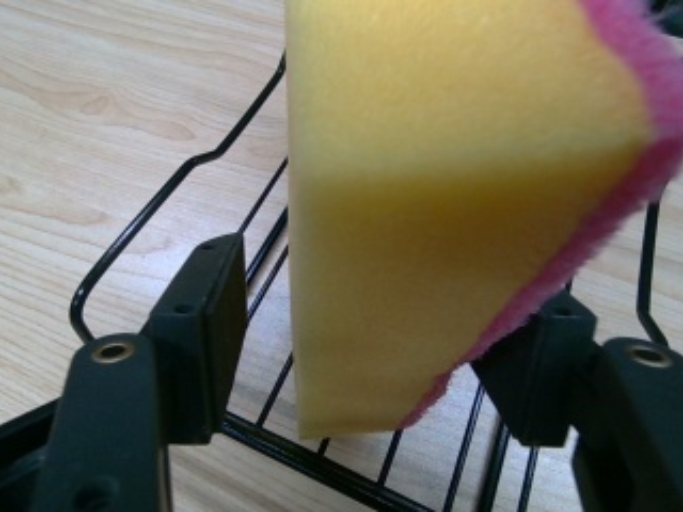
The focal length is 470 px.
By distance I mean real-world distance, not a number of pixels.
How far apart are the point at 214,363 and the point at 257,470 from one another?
0.091 m

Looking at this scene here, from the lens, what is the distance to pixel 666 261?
7.93 inches

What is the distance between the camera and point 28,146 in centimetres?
21.5

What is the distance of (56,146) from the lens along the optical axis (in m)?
0.216

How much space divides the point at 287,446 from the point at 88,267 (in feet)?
0.397

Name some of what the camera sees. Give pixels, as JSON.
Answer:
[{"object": "yellow sponge", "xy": [459, 201]}]

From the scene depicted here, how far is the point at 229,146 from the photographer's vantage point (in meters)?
0.221

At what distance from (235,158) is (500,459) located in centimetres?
16.5

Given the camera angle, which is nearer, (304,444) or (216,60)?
(304,444)

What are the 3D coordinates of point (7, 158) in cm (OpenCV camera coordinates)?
(-15.9, -4.7, 21.1)

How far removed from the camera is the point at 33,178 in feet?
0.674

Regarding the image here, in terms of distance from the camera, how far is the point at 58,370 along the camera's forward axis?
0.162 metres

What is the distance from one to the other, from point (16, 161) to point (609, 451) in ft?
0.820

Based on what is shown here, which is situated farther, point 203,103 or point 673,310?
point 203,103

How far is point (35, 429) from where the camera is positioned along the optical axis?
0.064m

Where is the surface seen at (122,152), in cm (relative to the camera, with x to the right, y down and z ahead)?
(-10.5, -5.0, 21.6)

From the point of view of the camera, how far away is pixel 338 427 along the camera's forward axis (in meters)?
0.119

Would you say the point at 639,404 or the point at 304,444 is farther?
the point at 304,444
